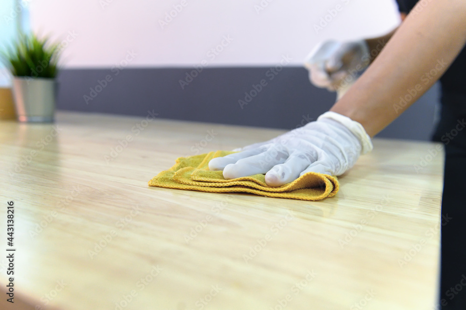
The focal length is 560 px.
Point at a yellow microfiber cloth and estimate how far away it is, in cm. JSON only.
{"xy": [250, 184], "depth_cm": 65.6}
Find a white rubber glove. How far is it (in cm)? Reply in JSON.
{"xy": [301, 152], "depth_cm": 71.0}
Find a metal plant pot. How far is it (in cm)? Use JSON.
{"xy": [34, 99], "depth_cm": 117.2}
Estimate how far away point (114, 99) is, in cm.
149.8
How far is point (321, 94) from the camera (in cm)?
117.3
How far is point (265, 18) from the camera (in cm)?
124.0
